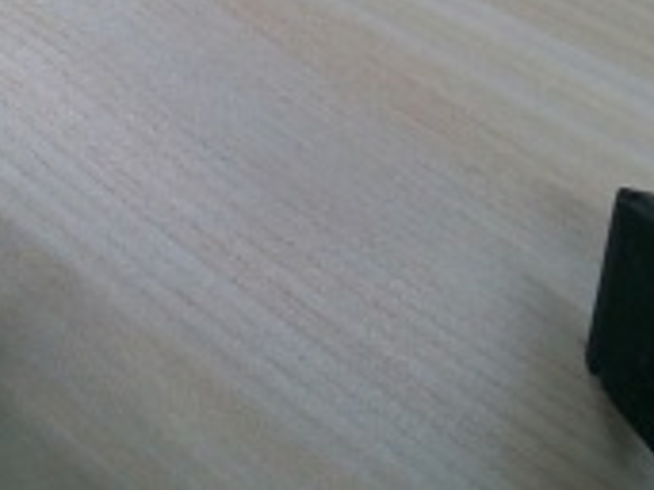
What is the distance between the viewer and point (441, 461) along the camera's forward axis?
0.343 ft

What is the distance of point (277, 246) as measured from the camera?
0.112 meters

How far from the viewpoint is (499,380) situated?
110 millimetres

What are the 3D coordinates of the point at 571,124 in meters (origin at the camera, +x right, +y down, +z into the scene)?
(0.035, -0.018, 0.127)

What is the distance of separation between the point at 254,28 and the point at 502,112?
0.039 meters

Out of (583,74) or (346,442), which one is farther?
(583,74)

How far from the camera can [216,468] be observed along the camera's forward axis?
0.100m

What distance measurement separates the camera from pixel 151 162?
11.4cm

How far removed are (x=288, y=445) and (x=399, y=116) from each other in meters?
0.050

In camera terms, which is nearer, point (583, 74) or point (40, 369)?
point (40, 369)

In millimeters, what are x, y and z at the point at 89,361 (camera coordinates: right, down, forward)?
(-30, 15, 102)

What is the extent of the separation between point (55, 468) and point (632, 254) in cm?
6.8

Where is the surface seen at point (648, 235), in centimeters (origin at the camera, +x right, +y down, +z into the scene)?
(3.1, -0.1, 8.7)

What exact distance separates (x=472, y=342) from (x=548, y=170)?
0.095 ft

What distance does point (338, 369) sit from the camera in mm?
107

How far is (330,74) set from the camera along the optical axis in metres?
0.125

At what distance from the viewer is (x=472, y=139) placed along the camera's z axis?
12.4cm

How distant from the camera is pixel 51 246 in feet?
0.352

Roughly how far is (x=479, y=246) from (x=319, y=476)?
38 millimetres

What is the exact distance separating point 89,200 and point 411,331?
0.046 meters
